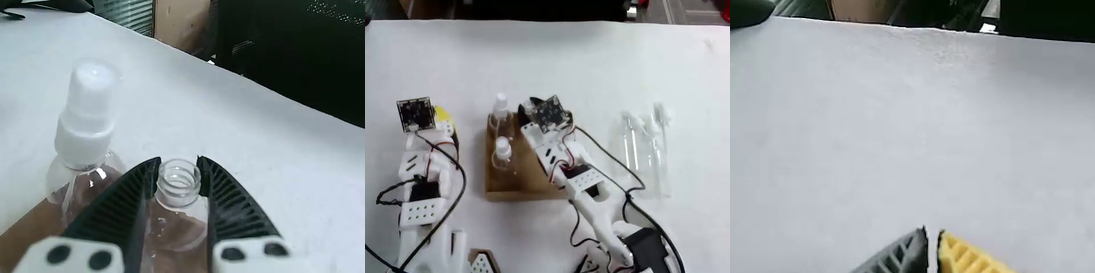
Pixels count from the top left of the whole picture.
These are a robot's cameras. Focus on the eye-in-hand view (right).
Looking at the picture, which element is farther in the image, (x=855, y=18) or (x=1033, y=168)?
(x=855, y=18)

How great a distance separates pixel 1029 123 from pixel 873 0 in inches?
26.92

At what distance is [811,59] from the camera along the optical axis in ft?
1.24

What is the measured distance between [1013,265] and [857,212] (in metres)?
0.10

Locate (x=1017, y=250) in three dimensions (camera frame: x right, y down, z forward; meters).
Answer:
(0.058, 0.063, 0.243)

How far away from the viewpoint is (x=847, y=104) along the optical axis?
0.34 meters

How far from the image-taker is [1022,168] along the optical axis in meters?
0.28

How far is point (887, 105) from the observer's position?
0.34m

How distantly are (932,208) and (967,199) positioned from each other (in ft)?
0.07

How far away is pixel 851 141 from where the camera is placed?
0.31 metres

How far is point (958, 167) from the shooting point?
0.29 metres

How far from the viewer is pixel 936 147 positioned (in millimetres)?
305

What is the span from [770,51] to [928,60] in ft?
0.41

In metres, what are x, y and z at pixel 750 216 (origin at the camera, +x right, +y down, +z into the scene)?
(-0.094, 0.047, 0.274)

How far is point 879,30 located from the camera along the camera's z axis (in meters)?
0.40

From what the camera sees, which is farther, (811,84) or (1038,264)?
(811,84)

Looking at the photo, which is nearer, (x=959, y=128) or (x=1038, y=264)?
(x=1038, y=264)

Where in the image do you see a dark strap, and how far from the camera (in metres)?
[741,10], 0.397 metres
